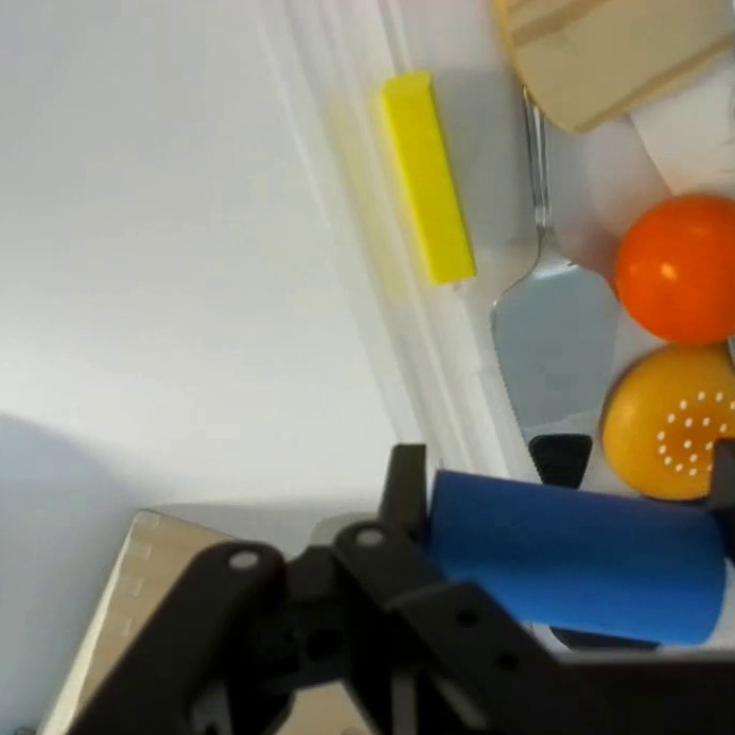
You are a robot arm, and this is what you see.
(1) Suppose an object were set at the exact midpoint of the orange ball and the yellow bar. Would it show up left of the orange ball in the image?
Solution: Yes.
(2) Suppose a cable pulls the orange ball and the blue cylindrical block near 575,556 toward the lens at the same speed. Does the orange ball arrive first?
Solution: No.
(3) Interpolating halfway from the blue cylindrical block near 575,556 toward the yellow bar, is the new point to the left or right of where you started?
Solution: Left.
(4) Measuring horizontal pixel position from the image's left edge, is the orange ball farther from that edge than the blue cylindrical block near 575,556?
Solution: Yes.
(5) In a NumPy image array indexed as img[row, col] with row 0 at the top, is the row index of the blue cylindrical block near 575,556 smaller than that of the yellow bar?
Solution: No.
